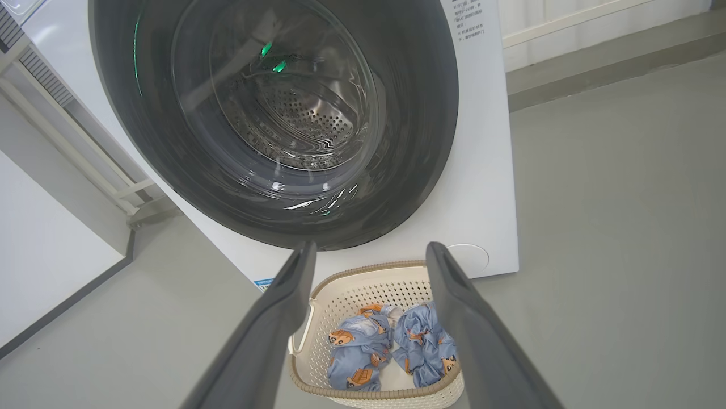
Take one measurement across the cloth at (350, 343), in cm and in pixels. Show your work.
Real span ~ 11.9 cm
Edge pixels: (328, 337), (389, 354)
Apparent span = sqrt((389 - 328)**2 + (354 - 337)**2) = 63 px
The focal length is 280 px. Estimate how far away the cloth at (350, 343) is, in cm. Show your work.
Distance = focal length * real span / apparent span = 280 * 11.9 / 63 = 52.9 cm
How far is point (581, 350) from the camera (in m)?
0.44
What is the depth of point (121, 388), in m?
0.78
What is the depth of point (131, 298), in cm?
115.7
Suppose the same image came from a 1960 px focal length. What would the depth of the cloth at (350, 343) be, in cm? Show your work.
Distance = focal length * real span / apparent span = 1960 * 11.9 / 63 = 370.2 cm
